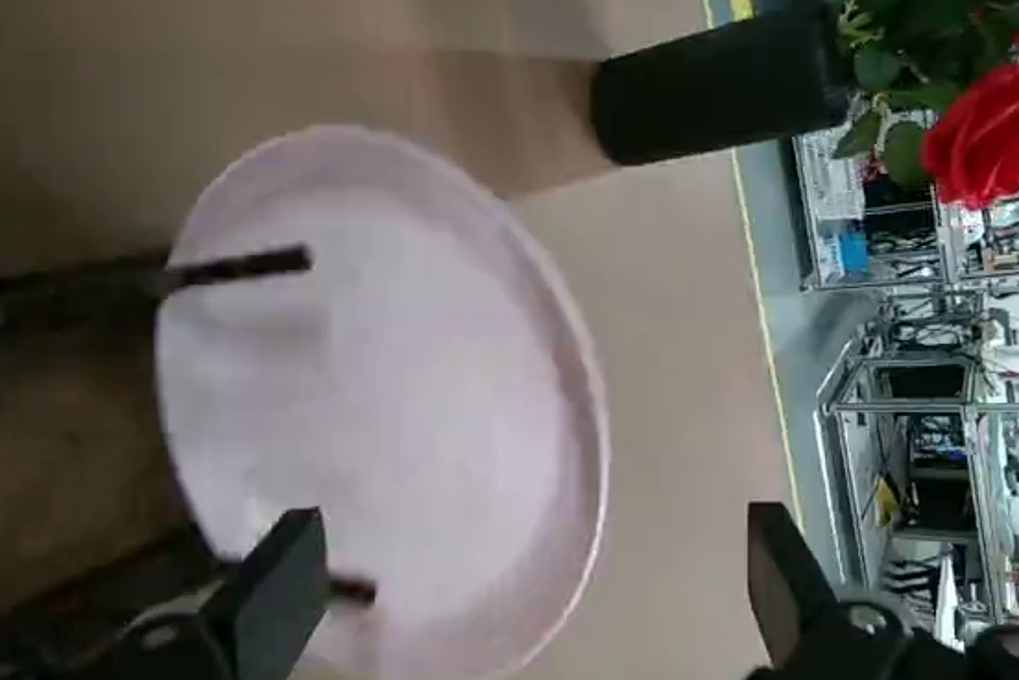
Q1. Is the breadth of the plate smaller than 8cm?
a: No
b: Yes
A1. a

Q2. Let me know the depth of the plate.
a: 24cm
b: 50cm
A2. a

